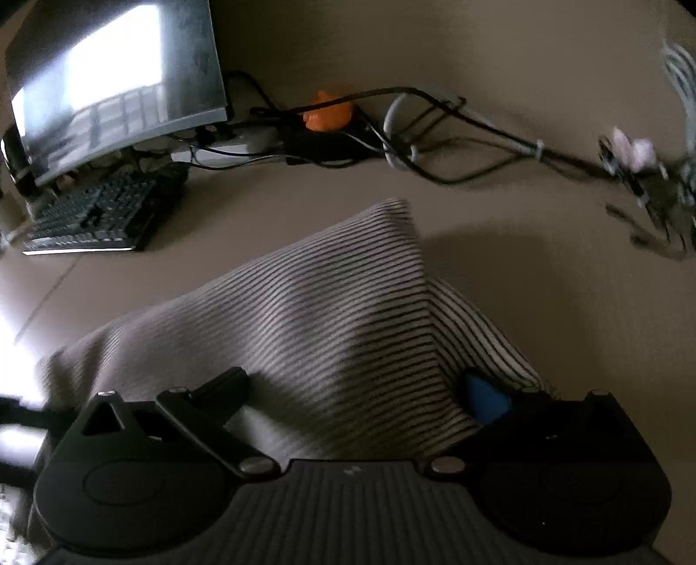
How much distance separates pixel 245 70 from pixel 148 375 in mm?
408

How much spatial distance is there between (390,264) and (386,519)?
0.384 feet

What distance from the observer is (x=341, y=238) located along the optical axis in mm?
162

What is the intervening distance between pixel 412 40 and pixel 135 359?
0.372m

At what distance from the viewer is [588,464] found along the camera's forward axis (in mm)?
47

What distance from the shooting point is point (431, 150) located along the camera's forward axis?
33.0 cm

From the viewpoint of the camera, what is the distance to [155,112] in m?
0.286

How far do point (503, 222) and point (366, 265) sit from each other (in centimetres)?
15.2

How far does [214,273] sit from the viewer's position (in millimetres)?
243

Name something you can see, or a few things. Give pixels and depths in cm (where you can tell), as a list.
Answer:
- monitor (113,87)
- table (544,278): 19.7 cm
- keyboard (96,213): 31.0 cm
- folded shirt (331,322): 13.3 cm

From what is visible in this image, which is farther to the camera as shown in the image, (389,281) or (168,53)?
(168,53)

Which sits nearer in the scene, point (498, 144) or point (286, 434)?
point (286, 434)

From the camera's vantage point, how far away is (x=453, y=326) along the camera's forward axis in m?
0.132

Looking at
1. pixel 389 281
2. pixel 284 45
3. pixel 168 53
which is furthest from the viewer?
pixel 284 45

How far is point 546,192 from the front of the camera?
261mm

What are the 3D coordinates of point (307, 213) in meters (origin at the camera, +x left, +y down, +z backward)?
(0.044, -0.068, -0.279)

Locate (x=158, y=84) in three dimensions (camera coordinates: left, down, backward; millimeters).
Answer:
(228, -236, -259)

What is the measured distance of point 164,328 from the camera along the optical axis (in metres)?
0.152
